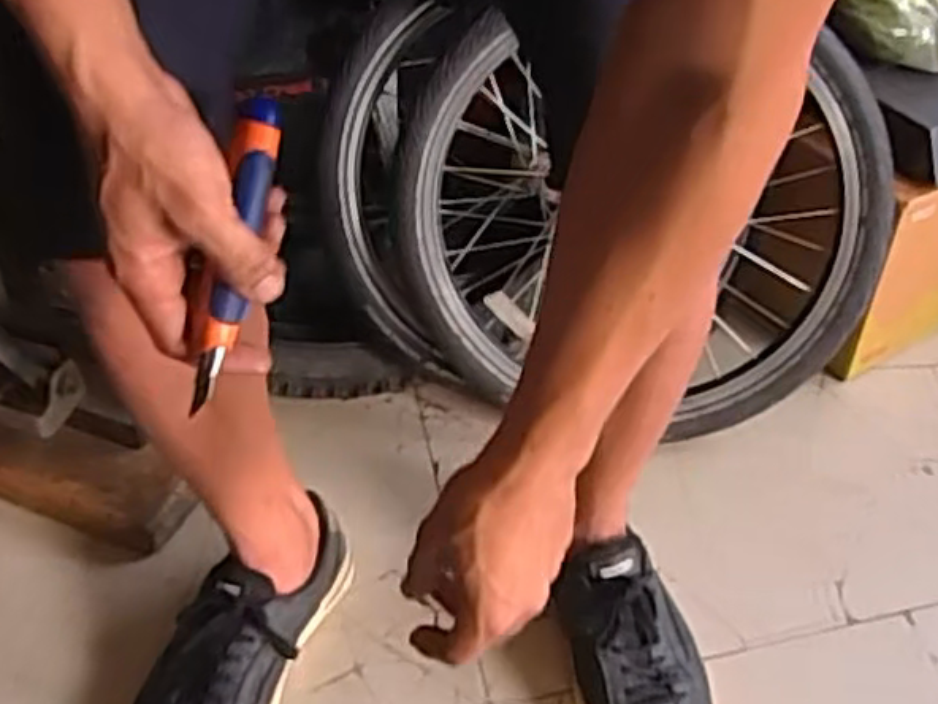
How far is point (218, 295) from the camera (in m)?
0.501
